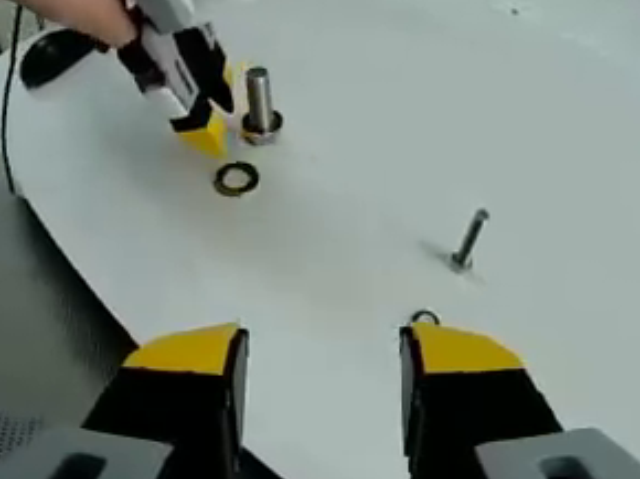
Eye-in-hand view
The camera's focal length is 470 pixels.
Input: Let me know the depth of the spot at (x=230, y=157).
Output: Its depth is about 0.384 m.
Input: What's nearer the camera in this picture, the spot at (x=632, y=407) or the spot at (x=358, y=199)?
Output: The nearer one is the spot at (x=632, y=407).
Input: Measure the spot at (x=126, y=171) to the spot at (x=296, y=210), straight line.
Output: Roughly 0.153 m in a straight line.
